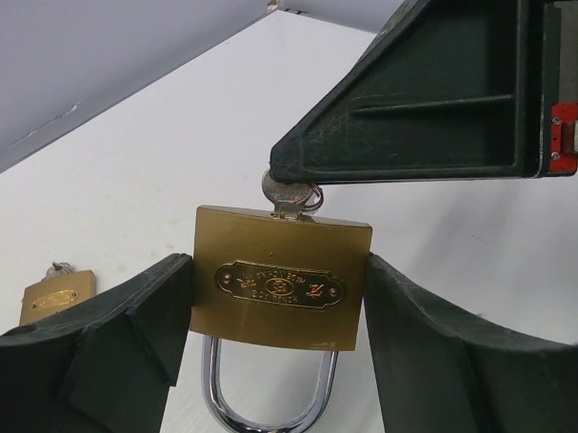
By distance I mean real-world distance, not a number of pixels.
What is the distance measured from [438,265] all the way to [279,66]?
0.385 m

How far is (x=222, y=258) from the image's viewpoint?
135mm

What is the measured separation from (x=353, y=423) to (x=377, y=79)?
0.220 metres

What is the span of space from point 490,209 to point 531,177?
0.265 m

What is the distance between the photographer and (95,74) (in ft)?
1.752

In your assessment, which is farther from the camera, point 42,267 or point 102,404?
point 42,267

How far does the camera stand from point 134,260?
1.142 ft

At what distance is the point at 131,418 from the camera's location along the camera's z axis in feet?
0.294

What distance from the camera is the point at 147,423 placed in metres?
0.099

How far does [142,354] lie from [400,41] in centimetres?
12.1

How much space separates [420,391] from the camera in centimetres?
7.9

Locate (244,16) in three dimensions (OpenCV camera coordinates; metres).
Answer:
(-0.084, -0.374, 0.694)

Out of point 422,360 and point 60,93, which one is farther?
point 60,93

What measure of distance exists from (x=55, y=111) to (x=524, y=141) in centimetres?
57.4

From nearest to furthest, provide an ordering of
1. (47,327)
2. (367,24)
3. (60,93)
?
1. (47,327)
2. (60,93)
3. (367,24)

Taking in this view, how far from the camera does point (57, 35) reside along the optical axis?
0.473 m

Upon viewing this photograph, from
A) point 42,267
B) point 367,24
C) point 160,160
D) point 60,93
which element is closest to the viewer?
point 42,267

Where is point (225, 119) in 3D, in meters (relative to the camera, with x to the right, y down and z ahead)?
(-0.082, -0.125, 0.479)

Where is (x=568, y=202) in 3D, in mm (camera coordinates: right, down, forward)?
(262, -13, 345)

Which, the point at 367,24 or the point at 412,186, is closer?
the point at 412,186

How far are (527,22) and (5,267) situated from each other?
43.7cm

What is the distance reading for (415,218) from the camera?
0.350 meters

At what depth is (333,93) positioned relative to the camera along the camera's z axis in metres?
0.125
